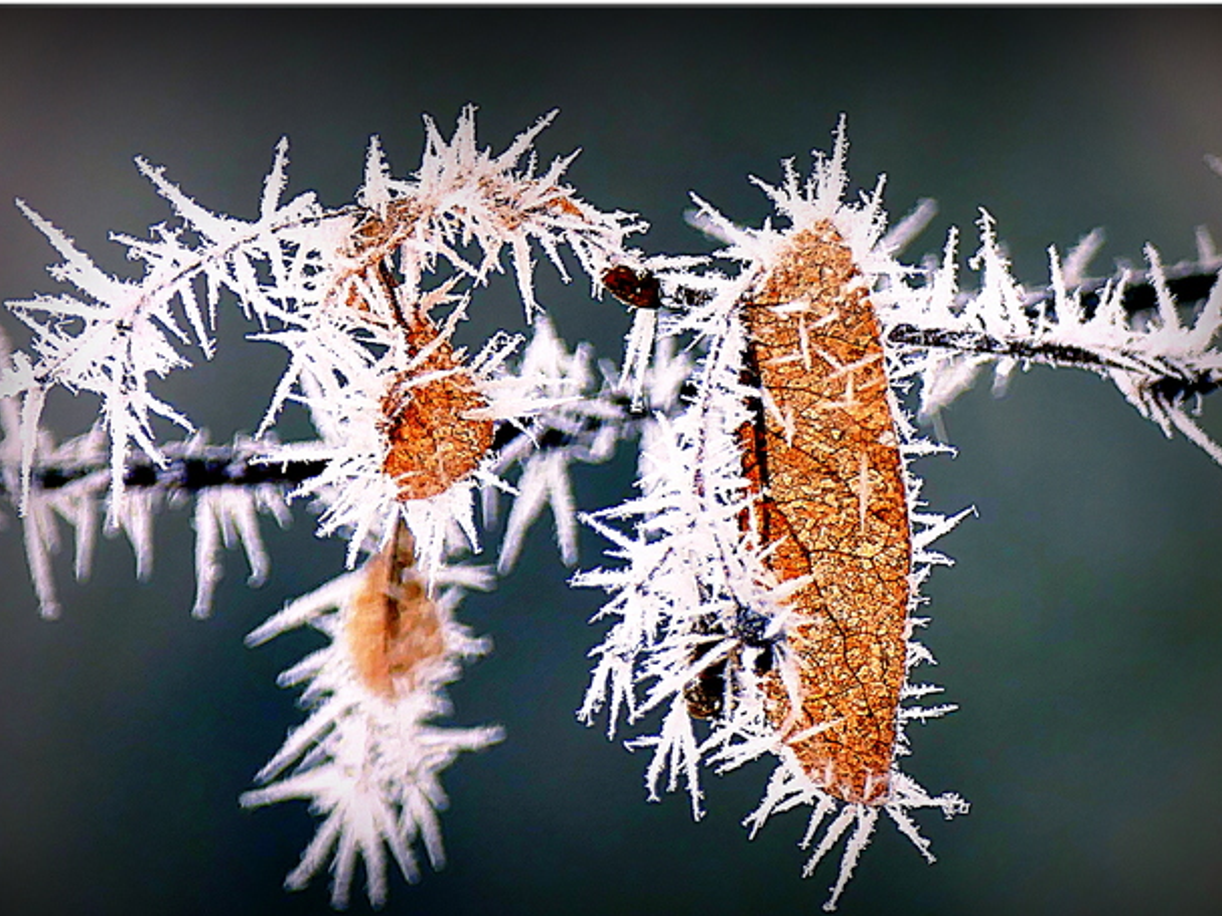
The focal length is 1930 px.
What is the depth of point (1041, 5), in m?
0.186
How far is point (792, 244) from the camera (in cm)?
16.4
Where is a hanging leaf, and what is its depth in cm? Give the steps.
Pixel: (830, 512)
Edge pixels: (806, 230), (854, 802)
Size in the image = sqrt((854 - 806)^2 + (802 - 230)^2) = 574 px
Real size ≈ 4.8 cm
Distance = focal length * real size / size in the image = 1930 * 4.8 / 574 = 16.1 cm
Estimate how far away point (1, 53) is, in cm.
18.9
